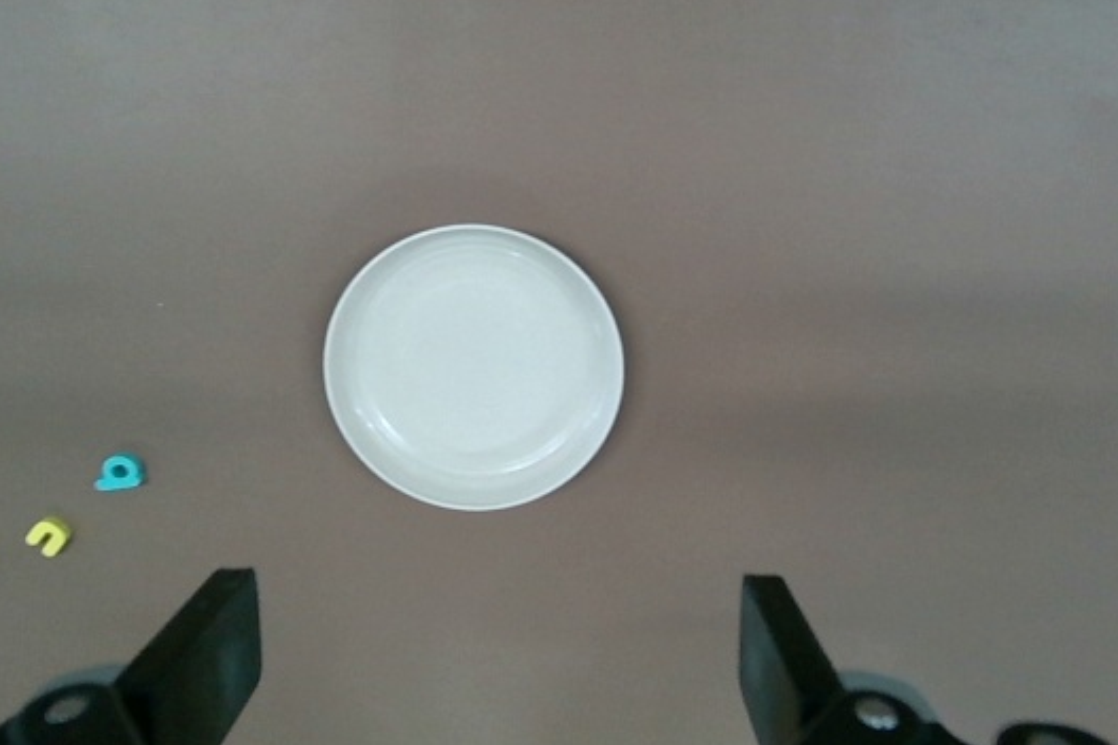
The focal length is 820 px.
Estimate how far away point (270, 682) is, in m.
0.625
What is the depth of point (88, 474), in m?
0.592
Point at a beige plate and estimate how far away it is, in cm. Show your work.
Pixel: (474, 366)
Endpoints: (323, 368), (624, 368)
Size in the image = 624 − 323 = 301 px
True size ≈ 20.1 cm
Distance = focal length × true size / size in the image = 820 × 20.1 / 301 = 54.8 cm
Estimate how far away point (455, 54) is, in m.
0.529
